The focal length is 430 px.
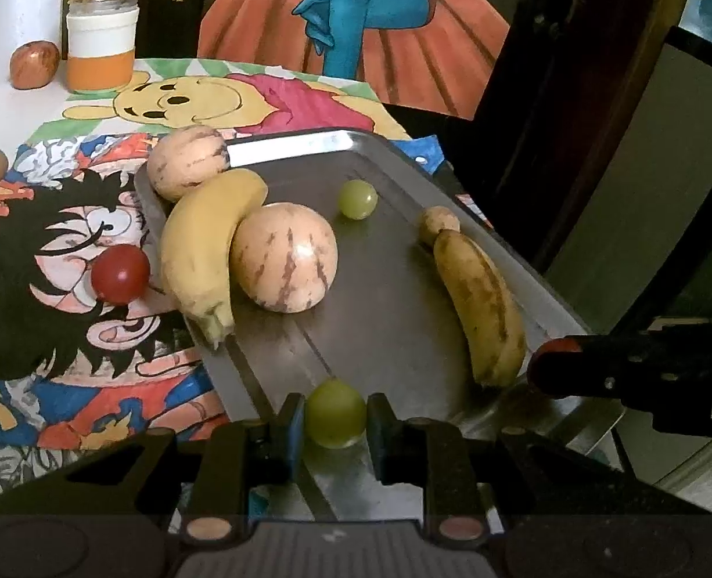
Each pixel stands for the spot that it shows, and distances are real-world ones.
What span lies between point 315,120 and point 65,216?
27.5 cm

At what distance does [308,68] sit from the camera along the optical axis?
2.394 feet

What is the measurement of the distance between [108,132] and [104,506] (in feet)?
1.18

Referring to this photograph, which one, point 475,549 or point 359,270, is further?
point 359,270

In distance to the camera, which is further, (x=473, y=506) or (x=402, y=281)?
(x=402, y=281)

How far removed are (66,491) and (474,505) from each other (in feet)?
0.24

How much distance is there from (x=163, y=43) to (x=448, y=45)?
54.5 cm

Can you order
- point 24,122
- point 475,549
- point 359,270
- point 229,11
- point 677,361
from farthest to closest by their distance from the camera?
point 229,11
point 24,122
point 359,270
point 677,361
point 475,549

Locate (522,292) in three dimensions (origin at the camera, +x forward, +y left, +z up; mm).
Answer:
(256, -104, -2)

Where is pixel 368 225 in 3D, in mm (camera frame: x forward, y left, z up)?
(279, -8, 41)

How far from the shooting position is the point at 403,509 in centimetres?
15.1

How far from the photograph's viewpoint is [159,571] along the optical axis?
0.04 m

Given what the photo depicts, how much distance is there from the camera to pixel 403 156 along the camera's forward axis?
0.33 metres

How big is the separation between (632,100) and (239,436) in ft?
2.77

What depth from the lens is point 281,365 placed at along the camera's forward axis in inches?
7.40

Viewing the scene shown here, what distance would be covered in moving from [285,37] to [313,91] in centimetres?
29.5

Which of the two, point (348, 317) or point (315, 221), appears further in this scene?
point (348, 317)

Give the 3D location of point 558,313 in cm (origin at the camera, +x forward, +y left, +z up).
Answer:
(24.1, -12.3, -1.4)

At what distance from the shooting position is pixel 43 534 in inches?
1.76

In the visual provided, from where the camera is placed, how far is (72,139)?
278 millimetres

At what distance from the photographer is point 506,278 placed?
0.26 meters

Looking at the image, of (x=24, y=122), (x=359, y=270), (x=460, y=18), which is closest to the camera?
(x=359, y=270)

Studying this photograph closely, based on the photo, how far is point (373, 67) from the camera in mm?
757
